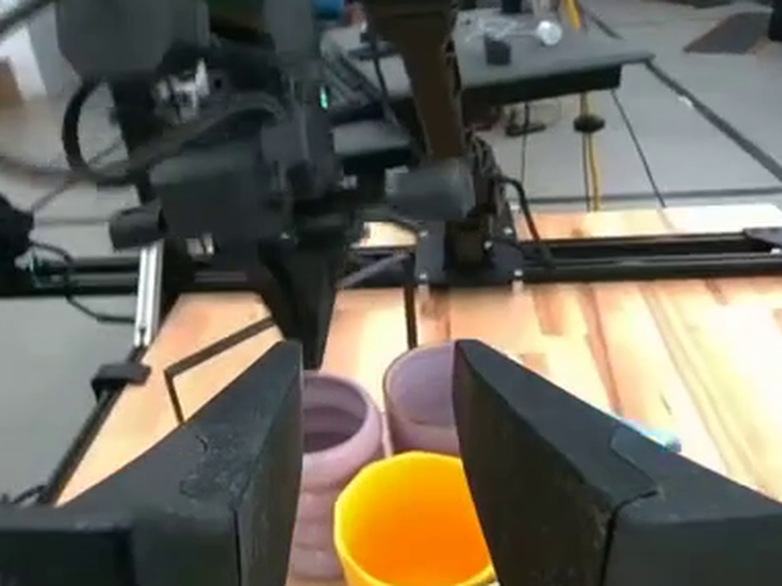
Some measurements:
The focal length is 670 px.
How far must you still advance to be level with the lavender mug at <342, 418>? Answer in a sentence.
Along the tool axis, the lavender mug at <342, 418> sits beyond the tool tip by 26.0 centimetres.
